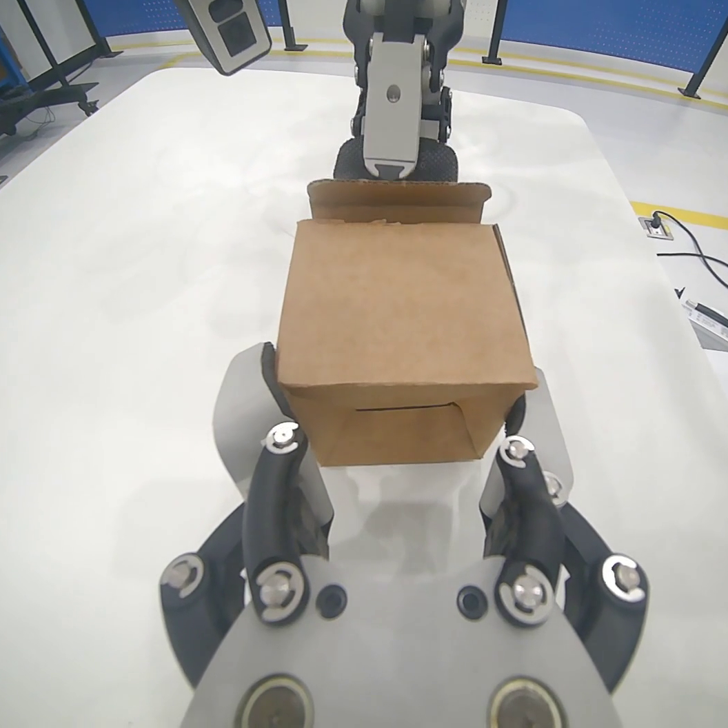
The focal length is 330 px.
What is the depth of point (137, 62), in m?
2.16
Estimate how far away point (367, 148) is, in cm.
12.5
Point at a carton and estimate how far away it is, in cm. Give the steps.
Location: (402, 314)
Edge pixels: (277, 342), (528, 342)
Size in the image = 528 - 277 = 251 px
Physical size: about 7.9 cm
Depth = focal length * physical size / size in the image = 330 * 7.9 / 251 = 10.4 cm
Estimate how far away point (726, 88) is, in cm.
217.0
